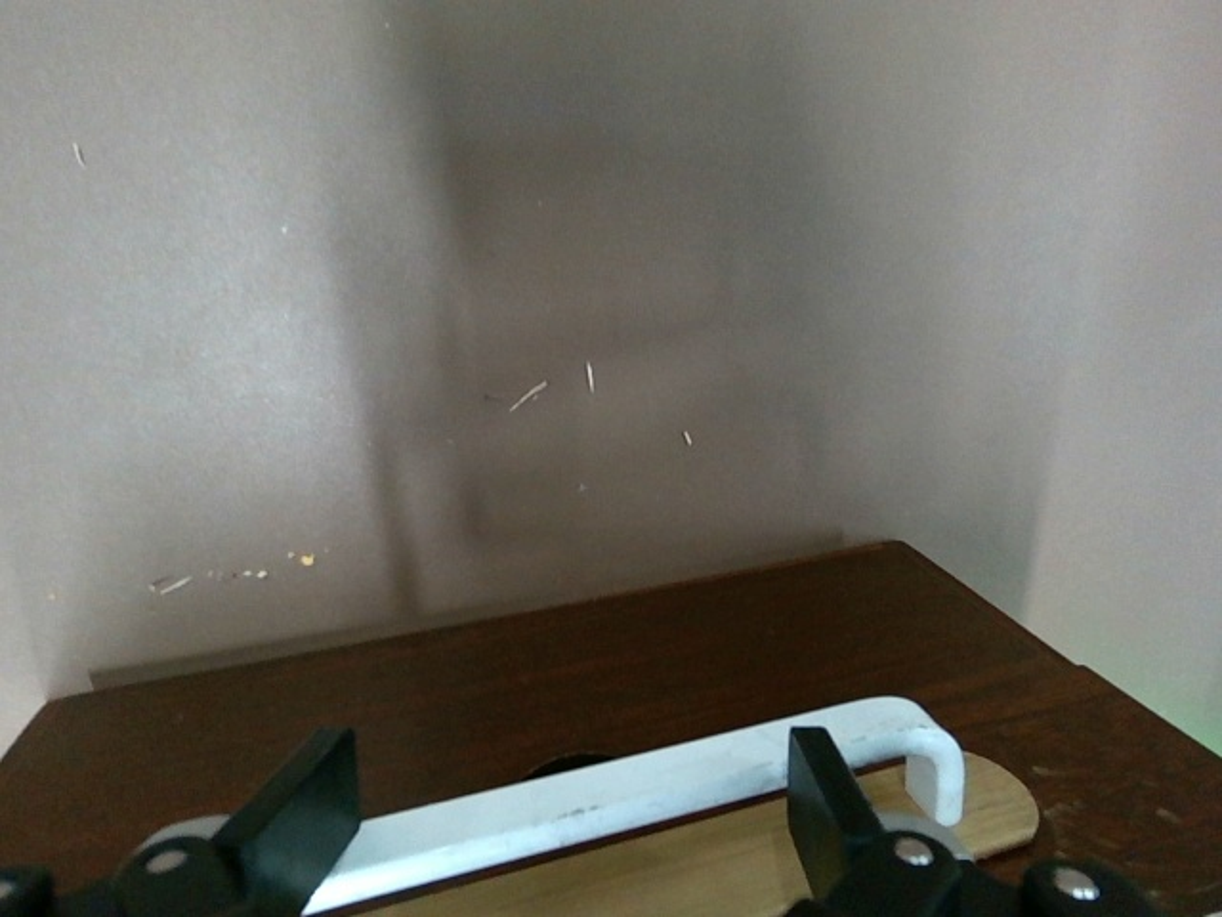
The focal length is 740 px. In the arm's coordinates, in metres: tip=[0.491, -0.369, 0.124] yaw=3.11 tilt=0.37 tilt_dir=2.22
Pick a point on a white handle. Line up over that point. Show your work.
White handle: at (650, 791)
Spot straight below the gripper: (570, 746)
Error right in the picture ≈ 0.014 m
Error up in the picture ≈ -0.001 m
Picture right, in the arm's axes = (cos(yaw), sin(yaw)) = (cos(3.11), sin(3.11)) = (-1.000, 0.032)
Picture up, in the arm's axes = (-sin(yaw), cos(yaw)) = (-0.032, -1.000)
Move = error right × picture right + error up × picture up = 0.014 × (-1.000, 0.032) + (-0.001) × (-0.032, -1.000) = (-0.014, 0.001) m
Goal = tip + move = (0.491, -0.369) + (-0.014, 0.001) = (0.477, -0.368) m
Length of the move = √((-0.014)² + 0.001²) = 0.014 m
Lined up before the move (within 0.02 m)? 0.014 < 0.02, so yes
